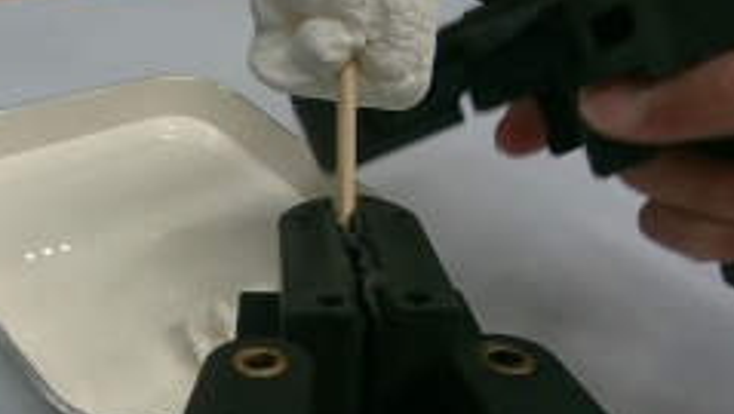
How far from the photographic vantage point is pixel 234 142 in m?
0.301

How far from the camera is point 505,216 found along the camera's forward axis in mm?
327

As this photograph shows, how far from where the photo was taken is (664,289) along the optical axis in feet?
1.042

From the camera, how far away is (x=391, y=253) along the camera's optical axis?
9.2 centimetres

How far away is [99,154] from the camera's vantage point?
267 mm

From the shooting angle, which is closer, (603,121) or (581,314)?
(603,121)

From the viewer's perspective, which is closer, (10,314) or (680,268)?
(10,314)

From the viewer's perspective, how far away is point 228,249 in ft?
0.811

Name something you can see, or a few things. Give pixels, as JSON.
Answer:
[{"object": "thin wooden skewer", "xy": [345, 154]}]

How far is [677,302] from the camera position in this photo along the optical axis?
31.3 cm

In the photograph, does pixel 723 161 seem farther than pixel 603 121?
Yes

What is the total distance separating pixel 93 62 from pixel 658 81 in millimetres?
265

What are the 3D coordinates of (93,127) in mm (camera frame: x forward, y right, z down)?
(274, -117, -34)

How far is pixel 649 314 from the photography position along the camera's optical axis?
0.300 m

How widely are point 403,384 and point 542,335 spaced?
0.199 metres

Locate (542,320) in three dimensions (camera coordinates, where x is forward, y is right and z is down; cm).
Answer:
(27.4, 6.8, 4.5)

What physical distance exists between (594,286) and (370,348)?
0.796 feet

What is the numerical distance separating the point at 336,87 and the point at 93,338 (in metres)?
0.127
